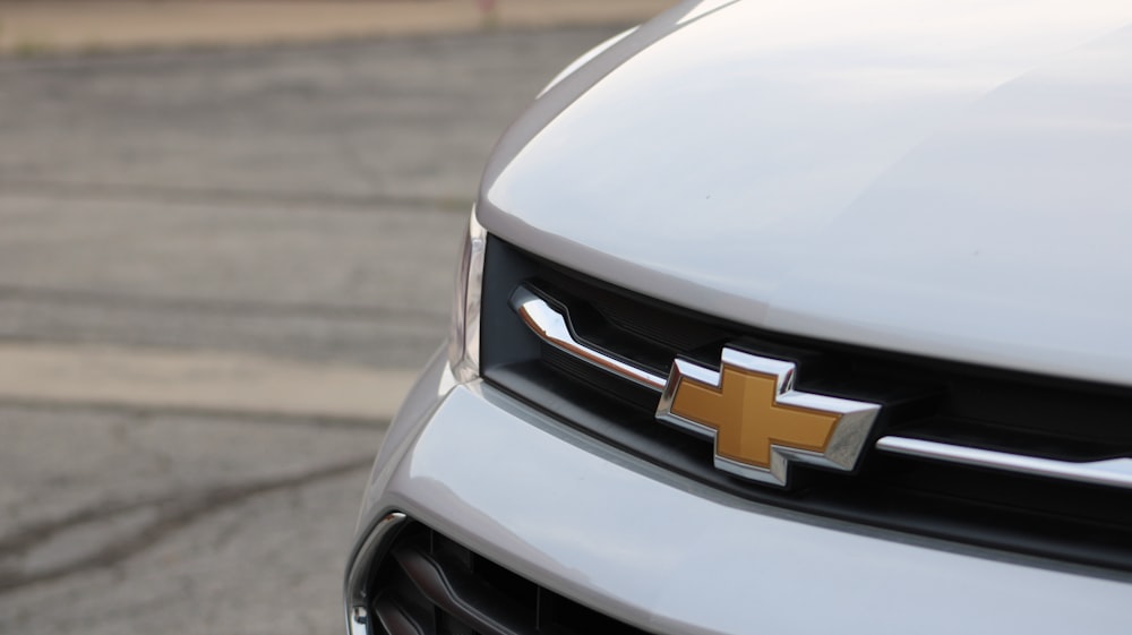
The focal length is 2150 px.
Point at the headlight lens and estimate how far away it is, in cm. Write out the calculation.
Position in the image: (466, 306)
Endpoints: (462, 380), (473, 208)
Size in pixels = sqrt((473 - 462)**2 + (380 - 208)**2) = 172 px
Real size ~ 11.8 cm
Depth = focal length * real size / size in pixels = 2150 * 11.8 / 172 = 147.5 cm
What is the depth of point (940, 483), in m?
1.206
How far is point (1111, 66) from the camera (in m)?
1.280
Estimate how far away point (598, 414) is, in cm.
134.2
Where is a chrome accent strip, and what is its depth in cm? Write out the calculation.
Position in the image: (569, 343)
Endpoints: (511, 299), (661, 391)
Size in pixels = sqrt((661 - 511)**2 + (391 - 299)**2) = 176 px
Real size ~ 11.2 cm
Depth = focal length * real size / size in pixels = 2150 * 11.2 / 176 = 136.8 cm
